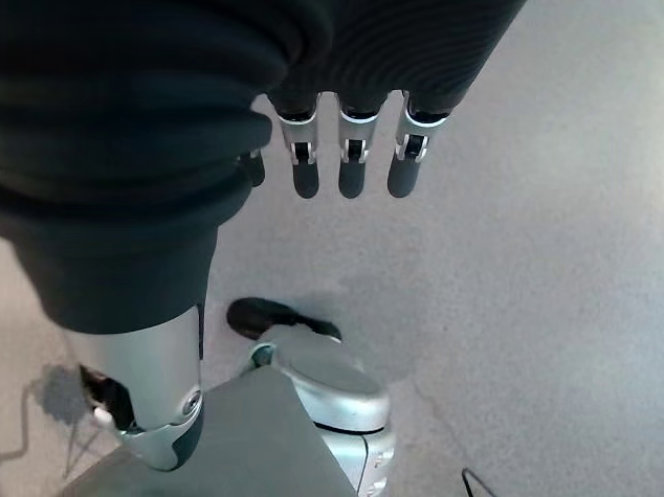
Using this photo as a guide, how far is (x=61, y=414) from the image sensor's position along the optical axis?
1.707 ft

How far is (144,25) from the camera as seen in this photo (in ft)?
0.14

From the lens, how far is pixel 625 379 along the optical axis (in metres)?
0.56

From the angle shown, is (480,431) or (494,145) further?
(494,145)

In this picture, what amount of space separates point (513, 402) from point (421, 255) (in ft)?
0.93

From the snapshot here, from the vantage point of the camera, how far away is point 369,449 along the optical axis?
24.5 cm

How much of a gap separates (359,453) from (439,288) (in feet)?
1.28

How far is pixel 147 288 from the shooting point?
0.07 metres

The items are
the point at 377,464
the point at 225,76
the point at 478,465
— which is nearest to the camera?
the point at 225,76

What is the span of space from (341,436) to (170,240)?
233mm

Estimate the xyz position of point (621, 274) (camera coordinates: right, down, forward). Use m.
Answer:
(0.491, 0.046, 0.583)

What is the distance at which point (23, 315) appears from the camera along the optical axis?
0.55 metres

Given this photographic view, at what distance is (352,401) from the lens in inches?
9.83

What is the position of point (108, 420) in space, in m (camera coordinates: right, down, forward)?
(-0.058, 0.044, 0.081)

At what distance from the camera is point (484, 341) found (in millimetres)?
568

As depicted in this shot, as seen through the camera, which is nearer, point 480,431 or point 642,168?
point 480,431

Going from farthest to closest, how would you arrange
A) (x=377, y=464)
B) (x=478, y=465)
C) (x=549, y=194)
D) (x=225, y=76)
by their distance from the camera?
(x=549, y=194) > (x=478, y=465) > (x=377, y=464) > (x=225, y=76)

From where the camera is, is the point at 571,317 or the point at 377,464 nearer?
the point at 377,464

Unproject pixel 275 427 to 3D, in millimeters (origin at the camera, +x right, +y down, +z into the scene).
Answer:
(-33, 105, 187)

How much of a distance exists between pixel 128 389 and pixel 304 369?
0.20m

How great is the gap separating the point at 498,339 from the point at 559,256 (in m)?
0.18

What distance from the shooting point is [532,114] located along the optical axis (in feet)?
2.07

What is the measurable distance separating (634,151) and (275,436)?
0.77 m
